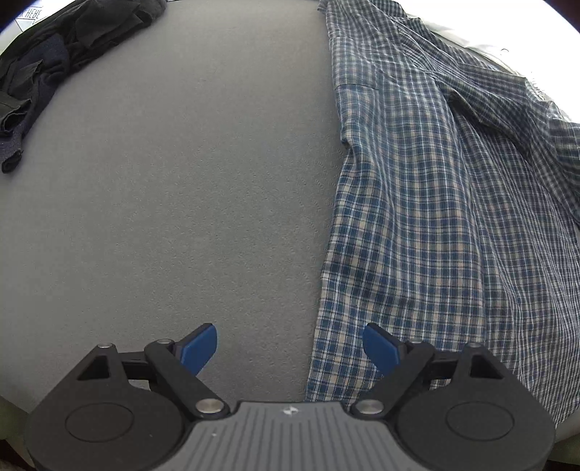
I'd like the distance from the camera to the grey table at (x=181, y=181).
Roughly 199 millimetres.

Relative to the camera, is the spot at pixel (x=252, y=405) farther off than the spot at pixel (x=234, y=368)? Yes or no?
No.

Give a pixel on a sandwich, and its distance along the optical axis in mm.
This image doesn't seem to have a sandwich in it.

